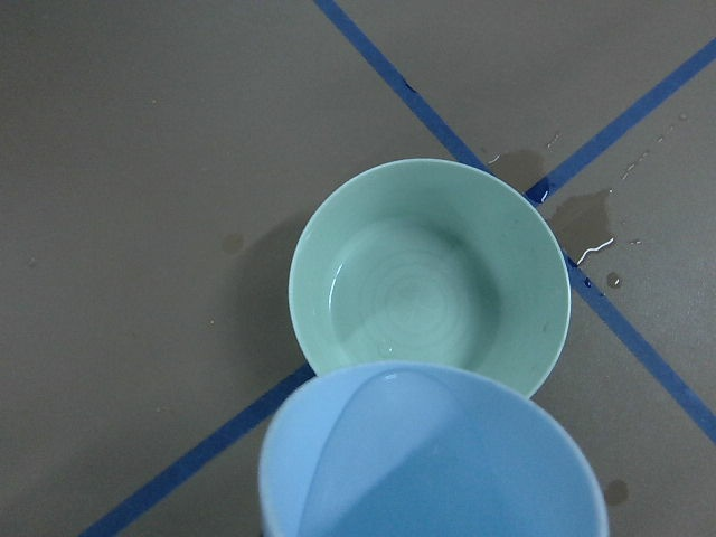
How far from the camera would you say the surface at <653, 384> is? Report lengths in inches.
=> Approx. 10.0 in.
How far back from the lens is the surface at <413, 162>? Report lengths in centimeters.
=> Approx. 23.1 cm.
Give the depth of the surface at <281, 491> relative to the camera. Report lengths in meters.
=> Approx. 0.133 m.
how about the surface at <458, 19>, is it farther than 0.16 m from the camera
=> Yes.
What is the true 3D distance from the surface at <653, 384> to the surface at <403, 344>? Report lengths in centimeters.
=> Approx. 12.7 cm.
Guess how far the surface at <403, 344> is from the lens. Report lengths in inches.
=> Approx. 9.8 in.
